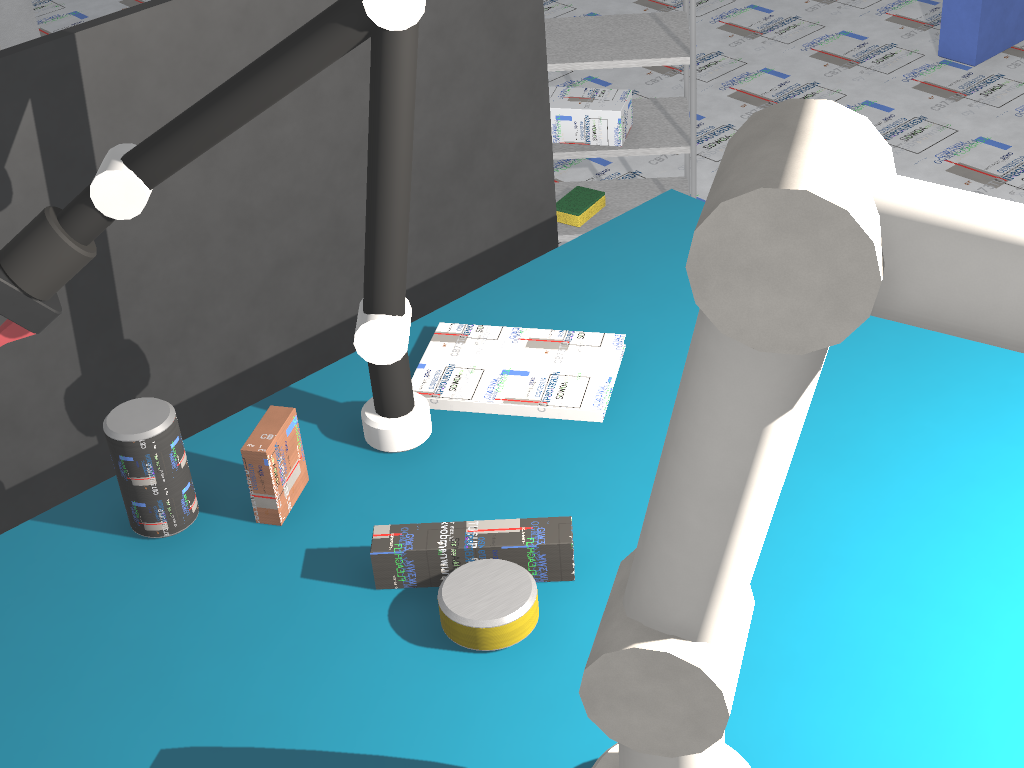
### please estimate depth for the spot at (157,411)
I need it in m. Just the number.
1.37

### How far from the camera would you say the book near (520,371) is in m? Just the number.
1.58

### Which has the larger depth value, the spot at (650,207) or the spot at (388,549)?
spot at (650,207)

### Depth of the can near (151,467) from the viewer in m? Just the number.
1.36

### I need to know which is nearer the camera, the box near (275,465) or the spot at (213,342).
box near (275,465)

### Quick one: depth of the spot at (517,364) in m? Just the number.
1.59

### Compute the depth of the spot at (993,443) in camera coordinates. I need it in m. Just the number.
1.44

